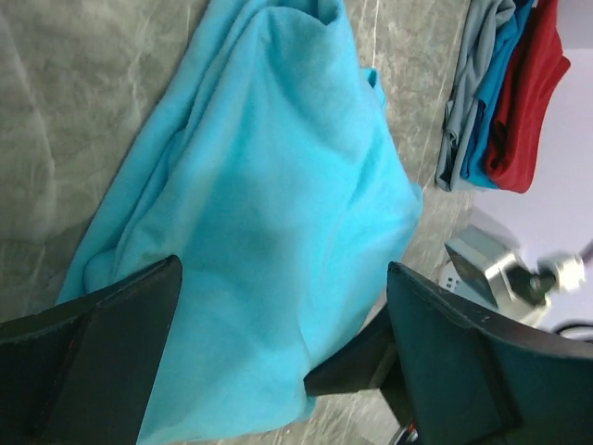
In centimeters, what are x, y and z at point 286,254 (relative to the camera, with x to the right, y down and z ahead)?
(-0.4, 1.5, 18.9)

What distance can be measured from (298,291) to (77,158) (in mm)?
125

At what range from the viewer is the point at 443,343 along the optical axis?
3.57 inches

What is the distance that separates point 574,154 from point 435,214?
36.3cm

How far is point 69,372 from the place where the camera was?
0.259ft

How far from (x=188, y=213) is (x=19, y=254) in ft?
0.184

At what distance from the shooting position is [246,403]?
18.1 cm

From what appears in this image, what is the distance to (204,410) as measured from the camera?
0.531 ft

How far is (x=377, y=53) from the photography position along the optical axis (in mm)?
267

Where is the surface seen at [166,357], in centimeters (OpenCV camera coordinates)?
(-5.4, 5.5, 15.0)

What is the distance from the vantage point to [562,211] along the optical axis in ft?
2.199

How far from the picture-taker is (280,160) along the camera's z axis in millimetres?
174

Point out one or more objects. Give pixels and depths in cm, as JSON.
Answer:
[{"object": "shirt", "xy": [278, 185], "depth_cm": 17.6}]

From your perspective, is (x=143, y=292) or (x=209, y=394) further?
(x=209, y=394)

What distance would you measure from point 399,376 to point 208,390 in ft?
0.583

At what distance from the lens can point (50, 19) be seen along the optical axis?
0.105m

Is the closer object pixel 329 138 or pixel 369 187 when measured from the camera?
pixel 329 138

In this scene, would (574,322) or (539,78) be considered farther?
(574,322)
